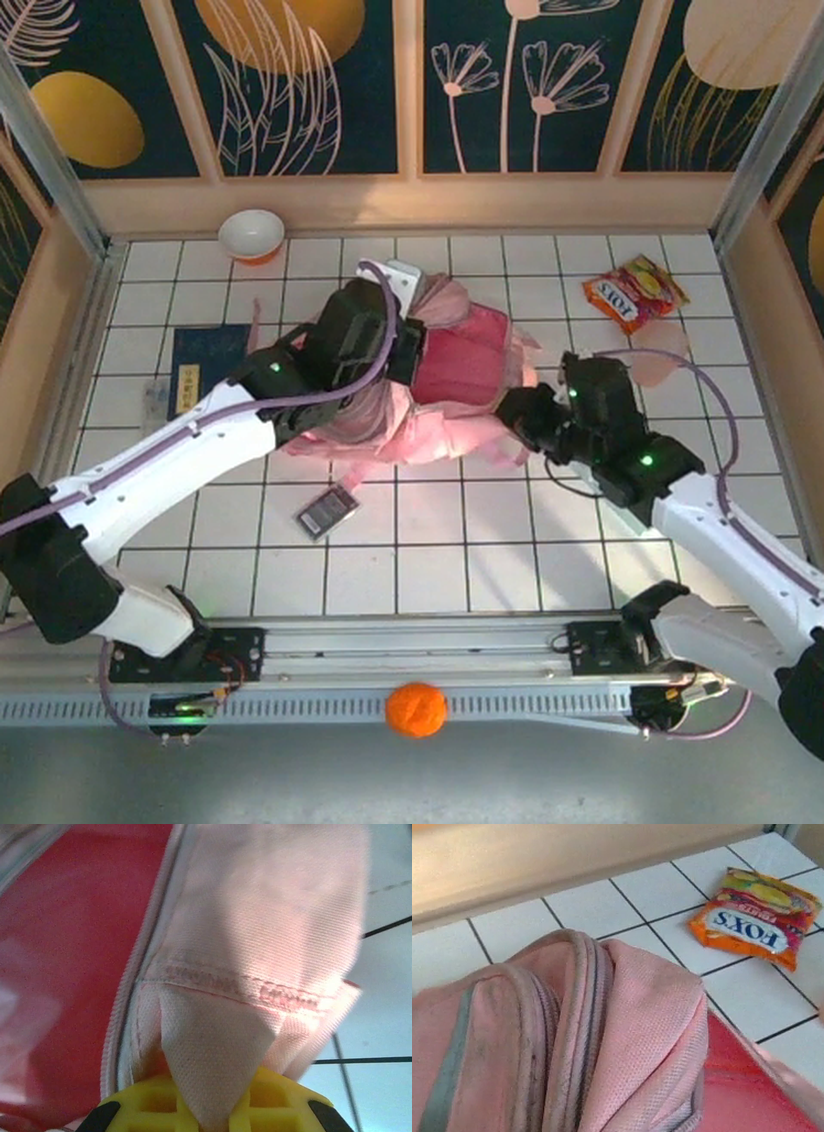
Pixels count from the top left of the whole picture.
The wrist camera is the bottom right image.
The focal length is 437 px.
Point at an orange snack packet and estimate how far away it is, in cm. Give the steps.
Position in the image: (756, 917)
Endpoints: (708, 902), (806, 932)
Span in pixels = sqrt((806 - 708)^2 + (932 - 902)^2) = 102 px
True span: about 11.8 cm
Distance from the camera = focal length * true span / span in pixels = 437 * 11.8 / 102 = 50.6 cm
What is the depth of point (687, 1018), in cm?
12.3
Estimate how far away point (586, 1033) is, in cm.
12.3
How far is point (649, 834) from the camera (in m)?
0.614
